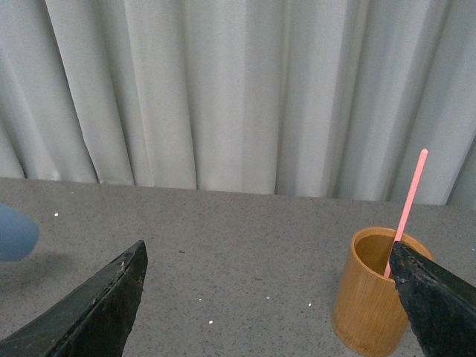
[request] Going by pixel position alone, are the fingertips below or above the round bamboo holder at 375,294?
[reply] above
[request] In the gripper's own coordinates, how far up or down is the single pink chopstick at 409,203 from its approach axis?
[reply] down 111 mm
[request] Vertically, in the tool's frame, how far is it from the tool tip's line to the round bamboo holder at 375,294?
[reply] down 172 mm
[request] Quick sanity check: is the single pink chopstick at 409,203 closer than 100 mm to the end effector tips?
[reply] no
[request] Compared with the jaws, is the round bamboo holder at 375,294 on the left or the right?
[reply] right
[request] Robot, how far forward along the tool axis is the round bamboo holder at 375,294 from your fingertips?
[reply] ~121 mm
